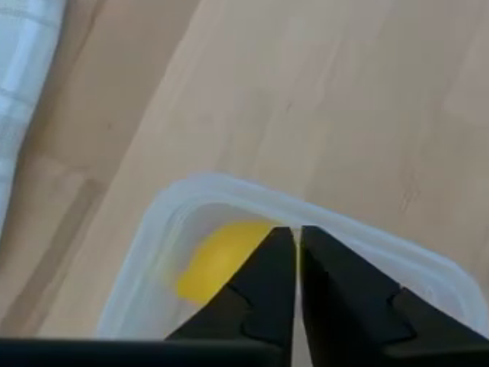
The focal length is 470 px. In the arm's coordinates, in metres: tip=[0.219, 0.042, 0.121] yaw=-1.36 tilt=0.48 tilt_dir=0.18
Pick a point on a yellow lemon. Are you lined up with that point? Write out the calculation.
Yellow lemon: pixel (224, 250)
Where the gripper would land: (258, 237)
Gap right in the picture ≈ -0.015 m
Gap up in the picture ≈ -0.005 m
Picture right, in the arm's axes = (cos(yaw), sin(yaw)) = (cos(-1.36), sin(-1.36)) = (0.209, -0.978)
Picture up, in the arm's axes = (-sin(yaw), cos(yaw)) = (0.978, 0.209)
Move = gap right * picture right + gap up * picture up = -0.015 * (0.209, -0.978) + (-0.005) * (0.978, 0.209) = (-0.008, 0.014) m
Goal = tip + move = (0.219, 0.042) + (-0.008, 0.014) = (0.211, 0.056) m
Distance to move = sqrt((-0.008)^2 + 0.014^2) = 0.016 m
Lined up (within 0.02 m)? 0.016 < 0.02, so yes
